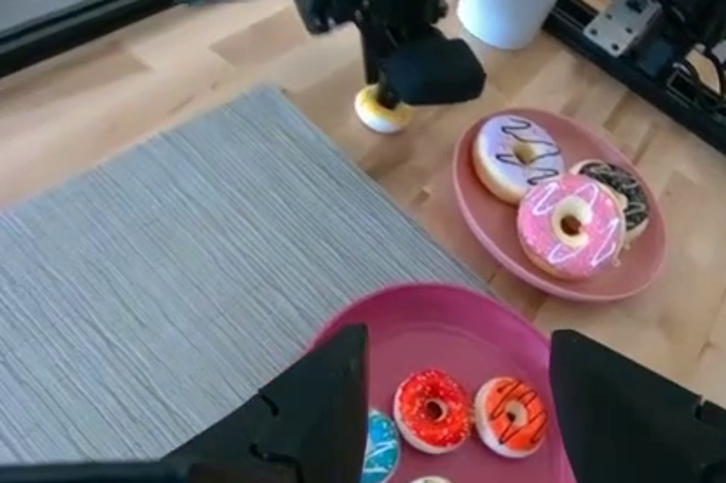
### So that the arms' paths don't cross, which object should the right-hand arm in the image handle, the blue donut near (383, 438) or the pink donut near (569, 215)?
the pink donut

### Suppose the blue donut near (383, 438) is rotated so it points at the pink donut near (569, 215). Does it then point left or right in the camera's view?
right

